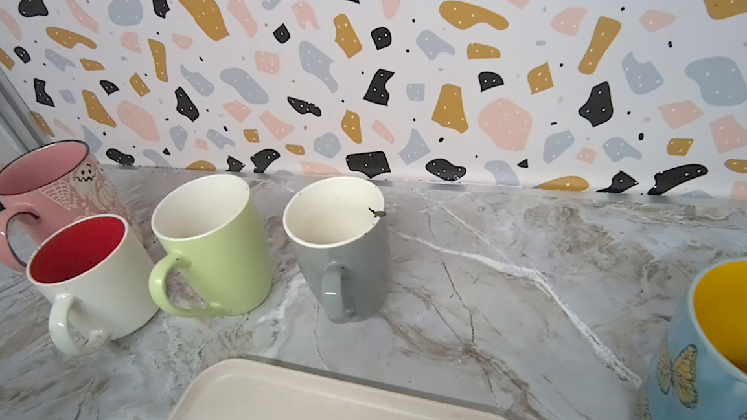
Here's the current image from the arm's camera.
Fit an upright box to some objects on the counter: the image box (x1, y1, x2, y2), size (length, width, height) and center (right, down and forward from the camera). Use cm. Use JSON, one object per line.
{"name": "gray and white mug", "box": [283, 177, 389, 322], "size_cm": [11.4, 7.7, 10.1], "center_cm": [-1.7, 5.1, 36.1]}

